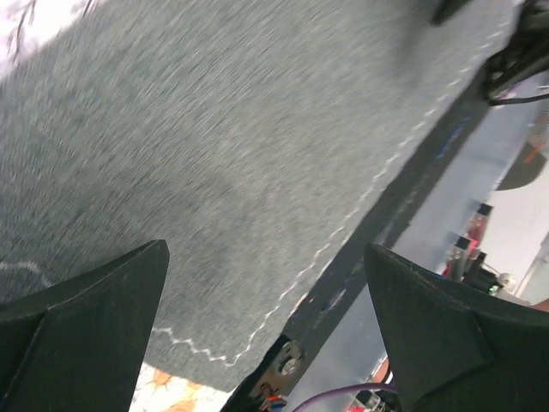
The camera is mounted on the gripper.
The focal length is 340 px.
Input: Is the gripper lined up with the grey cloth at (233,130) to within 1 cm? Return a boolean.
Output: False
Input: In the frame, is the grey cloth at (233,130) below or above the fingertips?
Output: Above.
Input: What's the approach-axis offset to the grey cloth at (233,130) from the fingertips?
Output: Approximately 55 mm.
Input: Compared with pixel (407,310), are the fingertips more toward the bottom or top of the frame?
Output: Top.
